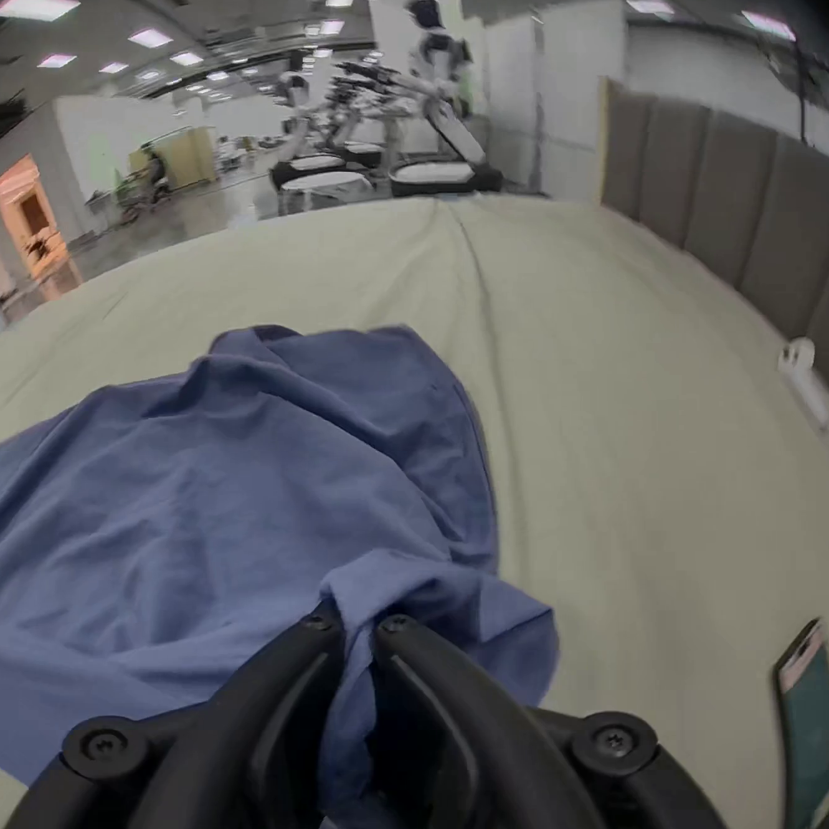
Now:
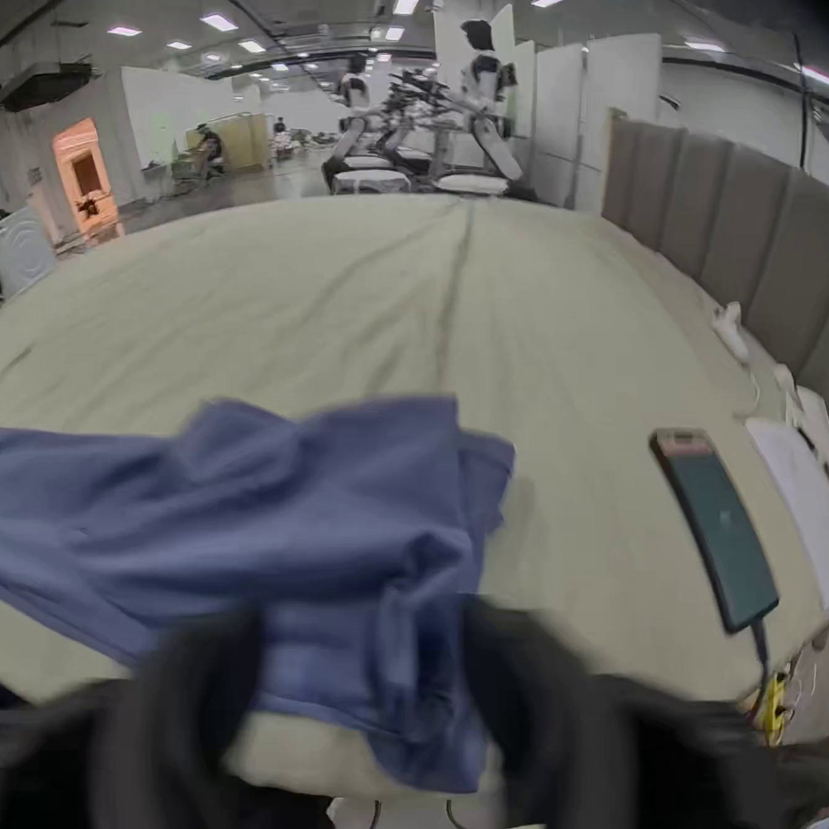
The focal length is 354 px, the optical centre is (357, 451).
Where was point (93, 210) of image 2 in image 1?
[43, 250]
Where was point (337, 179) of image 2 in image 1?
[288, 187]
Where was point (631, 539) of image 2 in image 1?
out of view
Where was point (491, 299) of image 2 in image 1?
[567, 443]
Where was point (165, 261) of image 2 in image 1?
[65, 363]
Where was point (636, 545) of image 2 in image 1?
out of view
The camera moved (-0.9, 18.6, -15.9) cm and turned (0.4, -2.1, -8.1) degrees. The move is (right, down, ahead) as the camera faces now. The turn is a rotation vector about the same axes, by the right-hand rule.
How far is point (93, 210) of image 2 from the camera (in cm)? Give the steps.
Match in image 1: (43, 250)
Lens distortion: too large to triangulate
Estimated depth ≈ 498.9 cm
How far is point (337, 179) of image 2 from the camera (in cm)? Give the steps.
Match in image 1: (288, 187)
Lens distortion: too large to triangulate
Estimated depth ≈ 124.9 cm
